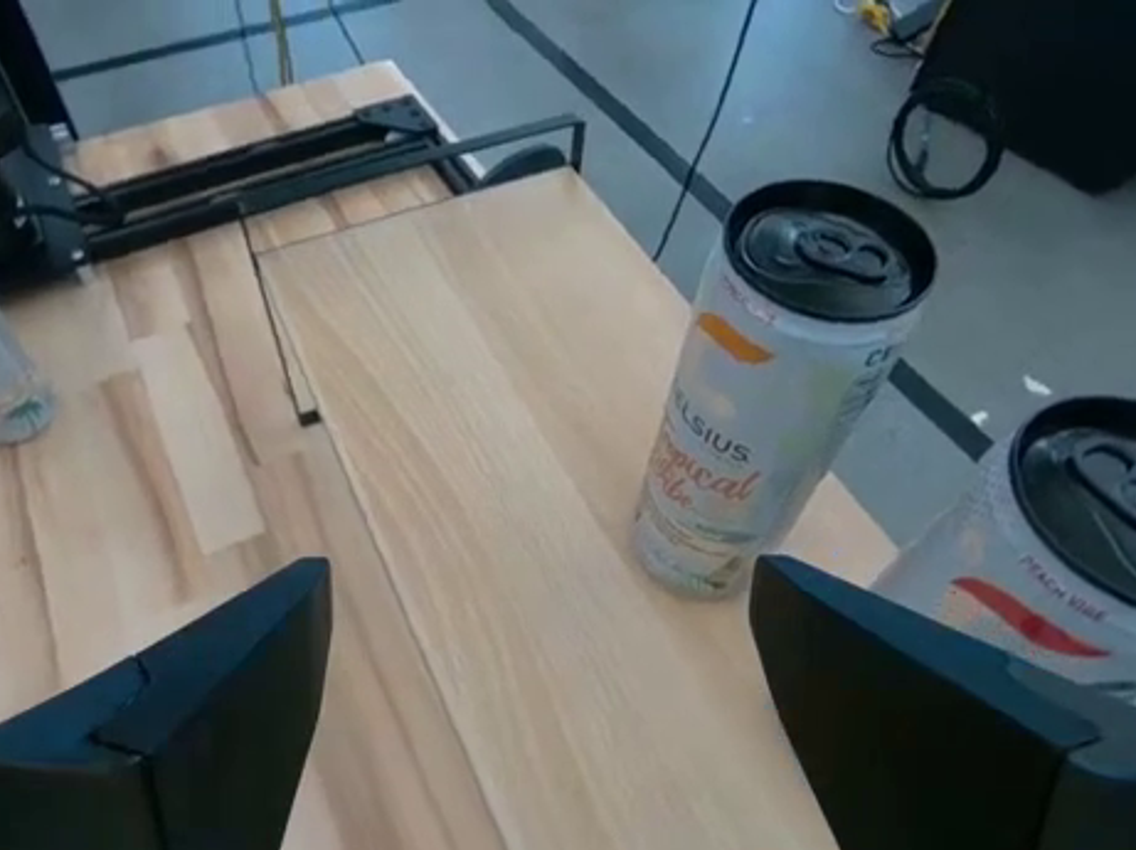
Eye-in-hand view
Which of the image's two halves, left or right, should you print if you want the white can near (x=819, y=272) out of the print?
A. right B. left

B. left

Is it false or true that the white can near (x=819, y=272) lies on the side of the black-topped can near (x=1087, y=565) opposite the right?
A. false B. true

B. true

